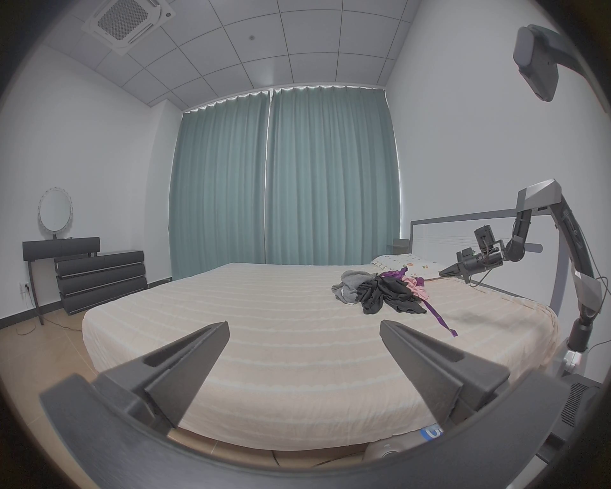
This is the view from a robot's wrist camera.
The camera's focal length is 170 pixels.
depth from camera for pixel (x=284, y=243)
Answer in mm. I'd say 2015mm.
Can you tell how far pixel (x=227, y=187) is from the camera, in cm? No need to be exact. Looks like 201cm.
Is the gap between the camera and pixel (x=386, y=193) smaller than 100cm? no
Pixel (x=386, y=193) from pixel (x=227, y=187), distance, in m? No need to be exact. 2.06m
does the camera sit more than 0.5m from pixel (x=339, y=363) no
